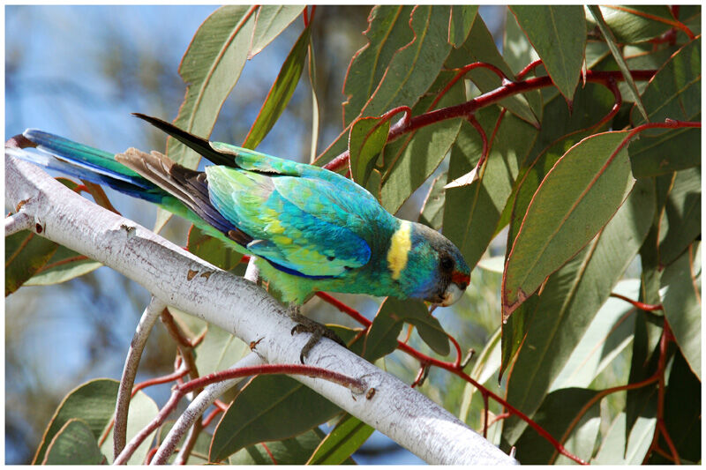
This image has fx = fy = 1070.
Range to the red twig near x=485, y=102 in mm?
731
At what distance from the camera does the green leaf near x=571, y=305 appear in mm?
763
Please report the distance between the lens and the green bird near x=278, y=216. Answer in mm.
705
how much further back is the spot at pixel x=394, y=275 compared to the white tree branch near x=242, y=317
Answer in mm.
122
